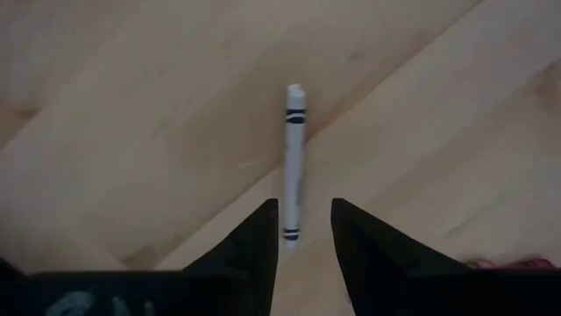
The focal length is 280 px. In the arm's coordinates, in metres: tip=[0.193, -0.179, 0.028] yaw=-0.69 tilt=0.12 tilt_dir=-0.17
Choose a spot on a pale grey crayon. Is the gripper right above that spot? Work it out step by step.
Pale grey crayon: pixel (293, 165)
Where the gripper would land: (294, 176)
Error right in the picture ≈ -0.002 m
Error up in the picture ≈ 0.007 m
Picture right, in the arm's axes = (cos(yaw), sin(yaw)) = (cos(-0.69), sin(-0.69)) = (0.771, -0.637)
Picture up, in the arm's axes = (-sin(yaw), cos(yaw)) = (0.637, 0.771)
Move = error right × picture right + error up × picture up = -0.002 × (0.771, -0.637) + 0.007 × (0.637, 0.771) = (0.003, 0.007) m
New position = tip + move = (0.193, -0.179) + (0.003, 0.007) = (0.196, -0.172) m
Length of the move = √(0.003² + 0.007²) = 0.008 m
Lined up (within 0.02 m)? 0.008 < 0.02, so yes
